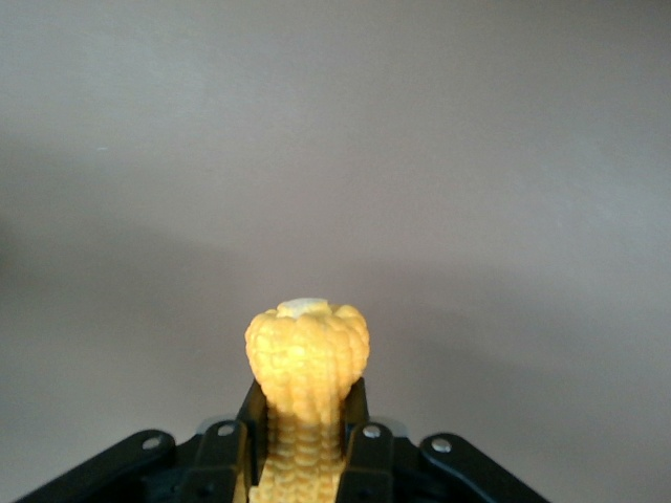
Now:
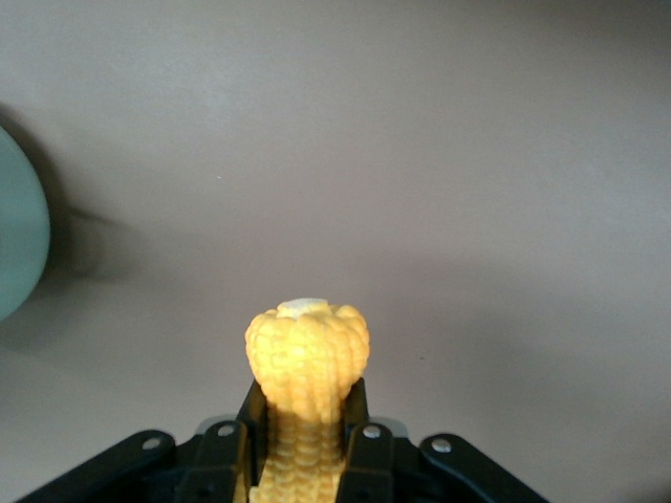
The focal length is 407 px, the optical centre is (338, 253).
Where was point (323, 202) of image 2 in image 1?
[237, 188]
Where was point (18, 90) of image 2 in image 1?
out of view
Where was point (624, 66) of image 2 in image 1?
[630, 15]
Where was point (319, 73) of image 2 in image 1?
[230, 15]
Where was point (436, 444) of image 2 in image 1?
on the gripper
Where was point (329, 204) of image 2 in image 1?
[245, 191]
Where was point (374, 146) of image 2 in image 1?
[304, 114]
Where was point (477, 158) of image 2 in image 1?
[438, 134]
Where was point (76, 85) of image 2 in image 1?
out of view
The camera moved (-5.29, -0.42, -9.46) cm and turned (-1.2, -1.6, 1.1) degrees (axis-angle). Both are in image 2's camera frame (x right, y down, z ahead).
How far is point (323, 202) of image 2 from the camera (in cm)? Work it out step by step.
In image 1: (237, 188)
Lens distortion: small
With the camera's turn undone = (237, 188) rotated by (1.2, 1.6, -1.1) degrees = (247, 182)
Shift in x = 247 - 323 = -76 px
Pixels from centre = 247 - 338 = -91 px
Depth = (focal length · move right - pixels from centre · move ahead) / shift = (407 · (-5.29) - (-91) · (-9.46)) / (-76) = (-2153.03 - 860.86) / (-76) = -3013.89 / (-76) = 39.7 cm
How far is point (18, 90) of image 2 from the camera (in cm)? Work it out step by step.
In image 1: out of view, so can't triangulate
Depth ≈ 39.0 cm
